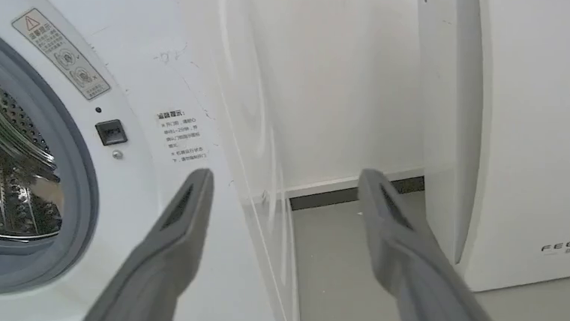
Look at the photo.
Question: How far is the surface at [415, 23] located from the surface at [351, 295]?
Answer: approximately 57.5 centimeters

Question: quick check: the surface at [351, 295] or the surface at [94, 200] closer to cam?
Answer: the surface at [94, 200]

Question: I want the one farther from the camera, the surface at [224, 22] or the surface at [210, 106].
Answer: the surface at [224, 22]

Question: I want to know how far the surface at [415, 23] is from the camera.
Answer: approximately 77.5 centimeters

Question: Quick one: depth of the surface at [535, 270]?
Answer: approximately 63.3 centimeters

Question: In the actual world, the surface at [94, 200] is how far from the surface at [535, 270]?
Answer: approximately 69.7 centimeters

